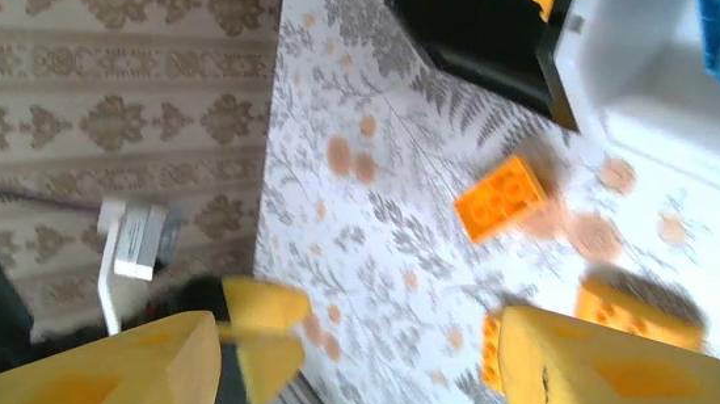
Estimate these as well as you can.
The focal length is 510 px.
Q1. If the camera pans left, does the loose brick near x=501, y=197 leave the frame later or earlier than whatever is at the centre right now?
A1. earlier

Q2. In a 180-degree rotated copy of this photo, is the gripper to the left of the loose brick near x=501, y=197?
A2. no

